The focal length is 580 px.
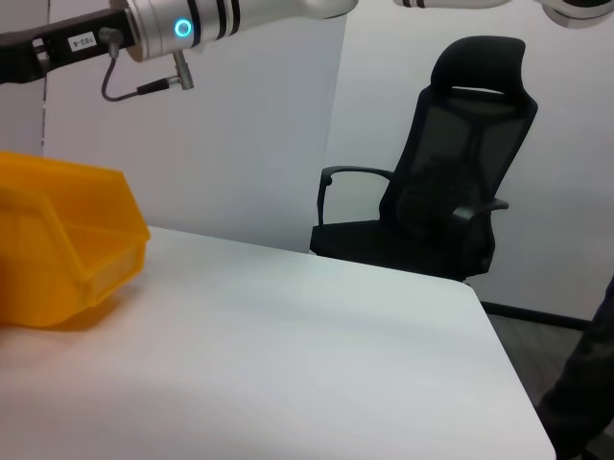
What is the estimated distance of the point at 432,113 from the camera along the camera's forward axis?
230.2cm

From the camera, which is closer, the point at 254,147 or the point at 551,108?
the point at 254,147

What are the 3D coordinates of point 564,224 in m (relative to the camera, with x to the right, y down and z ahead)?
(1.239, -0.037, 2.768)

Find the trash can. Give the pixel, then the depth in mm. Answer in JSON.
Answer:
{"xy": [58, 244], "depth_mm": 456}

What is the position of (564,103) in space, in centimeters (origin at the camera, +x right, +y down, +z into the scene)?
(116.6, -56.9, 260.8)

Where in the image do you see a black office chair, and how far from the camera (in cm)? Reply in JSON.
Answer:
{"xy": [432, 205], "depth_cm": 222.8}

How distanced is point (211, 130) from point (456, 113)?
1.609m

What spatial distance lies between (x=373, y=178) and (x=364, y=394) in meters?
2.330

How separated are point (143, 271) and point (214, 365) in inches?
8.63

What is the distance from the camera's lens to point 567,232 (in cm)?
277.7

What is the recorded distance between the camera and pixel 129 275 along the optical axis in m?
0.560

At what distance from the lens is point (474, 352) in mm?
579

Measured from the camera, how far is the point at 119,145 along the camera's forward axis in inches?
33.06

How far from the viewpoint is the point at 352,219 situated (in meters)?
2.808

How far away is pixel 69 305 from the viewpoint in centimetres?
47.3

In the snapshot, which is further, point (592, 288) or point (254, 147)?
point (592, 288)

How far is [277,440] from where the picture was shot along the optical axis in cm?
39.0

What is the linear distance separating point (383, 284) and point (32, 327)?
1.345 ft

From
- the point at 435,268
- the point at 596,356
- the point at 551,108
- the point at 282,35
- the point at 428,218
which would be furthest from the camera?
the point at 551,108
